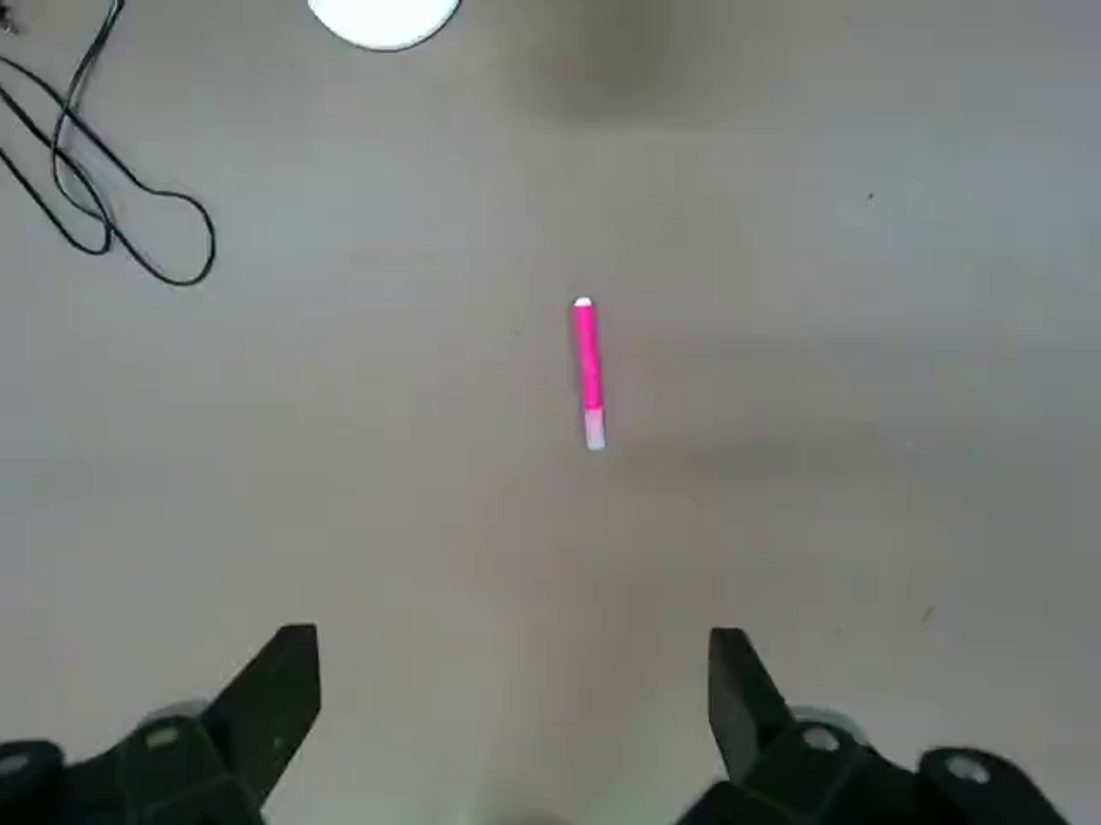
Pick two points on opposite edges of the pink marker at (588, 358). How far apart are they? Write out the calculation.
Actual size ≈ 13.5 cm
Edges: (583, 297), (596, 450)
Size in the image = √((596 - 583)² + (450 - 297)²) = 154 px
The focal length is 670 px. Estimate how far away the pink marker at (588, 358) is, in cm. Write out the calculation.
Distance from the camera = focal length × actual size / size in the image = 670 × 13.5 / 154 = 58.7 cm
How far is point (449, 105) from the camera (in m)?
0.546
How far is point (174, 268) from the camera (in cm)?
57.2
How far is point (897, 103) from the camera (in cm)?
54.7
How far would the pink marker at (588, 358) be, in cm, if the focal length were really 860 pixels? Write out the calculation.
Distance from the camera = focal length × actual size / size in the image = 860 × 13.5 / 154 = 75.4 cm
